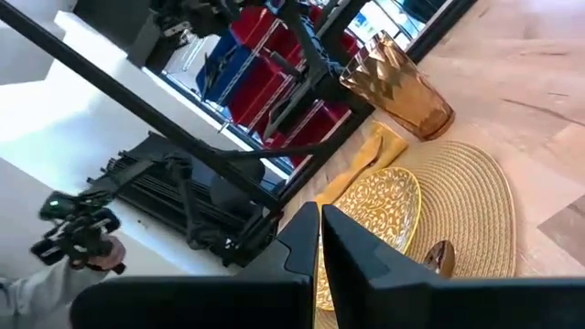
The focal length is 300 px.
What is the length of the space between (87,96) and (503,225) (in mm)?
3379

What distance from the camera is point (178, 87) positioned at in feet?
8.015

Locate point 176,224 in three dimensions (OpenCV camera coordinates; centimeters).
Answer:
(-104.2, 53.7, 266.2)

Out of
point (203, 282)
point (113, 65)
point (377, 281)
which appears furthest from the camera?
point (113, 65)

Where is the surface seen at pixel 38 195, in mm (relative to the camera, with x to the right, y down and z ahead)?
(-1810, 219, 2106)

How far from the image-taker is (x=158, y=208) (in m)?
2.635

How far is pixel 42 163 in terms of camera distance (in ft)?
7.242

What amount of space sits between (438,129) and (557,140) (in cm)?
16.2

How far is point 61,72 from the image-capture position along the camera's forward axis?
2.750 meters

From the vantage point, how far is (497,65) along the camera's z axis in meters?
0.407

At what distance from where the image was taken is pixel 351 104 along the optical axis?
2.364ft

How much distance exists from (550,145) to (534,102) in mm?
70

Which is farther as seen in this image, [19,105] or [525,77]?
[19,105]

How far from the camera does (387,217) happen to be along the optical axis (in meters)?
0.383

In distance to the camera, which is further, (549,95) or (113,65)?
(113,65)

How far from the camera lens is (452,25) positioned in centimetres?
64.8

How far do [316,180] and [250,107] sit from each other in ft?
5.923

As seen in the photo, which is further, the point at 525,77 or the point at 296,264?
the point at 525,77

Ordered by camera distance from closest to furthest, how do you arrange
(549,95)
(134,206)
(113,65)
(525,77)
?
(549,95) → (525,77) → (113,65) → (134,206)

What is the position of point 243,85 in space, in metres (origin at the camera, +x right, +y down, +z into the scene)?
(-0.385, -0.628, 2.372)

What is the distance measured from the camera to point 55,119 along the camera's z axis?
2482 mm

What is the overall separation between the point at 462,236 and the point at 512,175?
0.073 metres

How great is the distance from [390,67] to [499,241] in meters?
0.243
